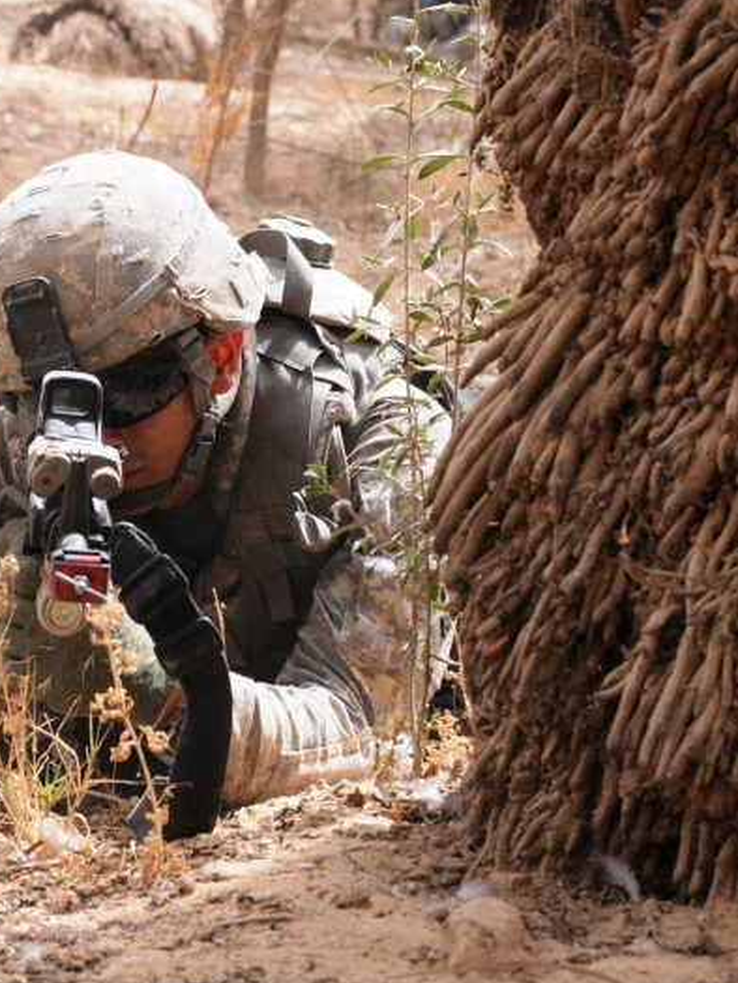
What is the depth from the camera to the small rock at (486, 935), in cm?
317.0
